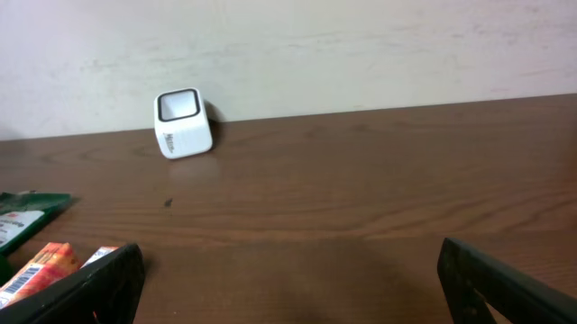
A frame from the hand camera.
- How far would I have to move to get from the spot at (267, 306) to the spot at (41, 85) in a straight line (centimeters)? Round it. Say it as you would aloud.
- sixty-six centimetres
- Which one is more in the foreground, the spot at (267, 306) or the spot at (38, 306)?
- the spot at (38, 306)
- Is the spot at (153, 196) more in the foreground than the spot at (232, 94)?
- yes
